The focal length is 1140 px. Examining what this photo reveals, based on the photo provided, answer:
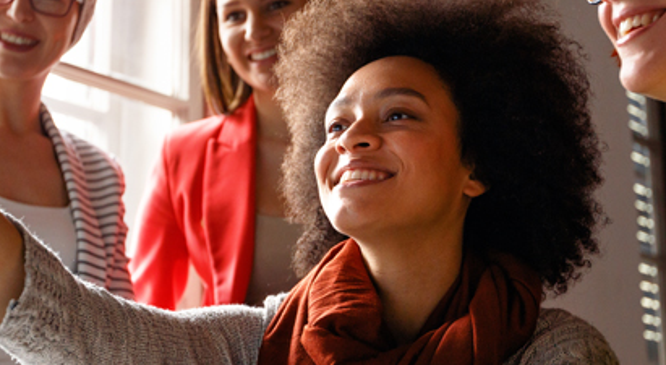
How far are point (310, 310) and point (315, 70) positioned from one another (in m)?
0.53

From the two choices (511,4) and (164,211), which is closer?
(511,4)

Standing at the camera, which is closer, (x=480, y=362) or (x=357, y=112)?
(x=480, y=362)

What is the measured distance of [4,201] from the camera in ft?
6.21

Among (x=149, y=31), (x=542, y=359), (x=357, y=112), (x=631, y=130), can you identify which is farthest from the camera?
(x=631, y=130)

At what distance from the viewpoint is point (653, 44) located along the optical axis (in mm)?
1395

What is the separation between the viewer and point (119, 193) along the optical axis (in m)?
2.12

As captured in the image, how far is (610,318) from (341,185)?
2.58 m

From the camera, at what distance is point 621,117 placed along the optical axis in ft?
13.7

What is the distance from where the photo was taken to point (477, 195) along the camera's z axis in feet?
5.88

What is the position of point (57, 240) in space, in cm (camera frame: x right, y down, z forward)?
(-47, 10, 194)

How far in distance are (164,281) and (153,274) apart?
3 cm

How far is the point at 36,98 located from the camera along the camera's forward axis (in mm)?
2113

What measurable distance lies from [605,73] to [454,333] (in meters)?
2.87

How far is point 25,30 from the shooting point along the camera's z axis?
6.68 ft

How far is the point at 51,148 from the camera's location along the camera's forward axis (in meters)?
2.09

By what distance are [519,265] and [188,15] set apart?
1768 millimetres

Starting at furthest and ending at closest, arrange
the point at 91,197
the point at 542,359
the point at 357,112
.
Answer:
the point at 91,197 → the point at 357,112 → the point at 542,359

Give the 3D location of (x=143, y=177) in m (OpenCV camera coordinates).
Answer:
(-0.52, -0.01, 3.11)

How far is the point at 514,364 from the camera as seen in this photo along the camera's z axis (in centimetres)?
147

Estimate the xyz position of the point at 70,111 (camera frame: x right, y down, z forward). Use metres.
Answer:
(-0.68, -0.18, 2.93)

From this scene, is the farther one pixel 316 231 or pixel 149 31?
pixel 149 31

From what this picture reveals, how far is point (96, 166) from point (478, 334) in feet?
3.09
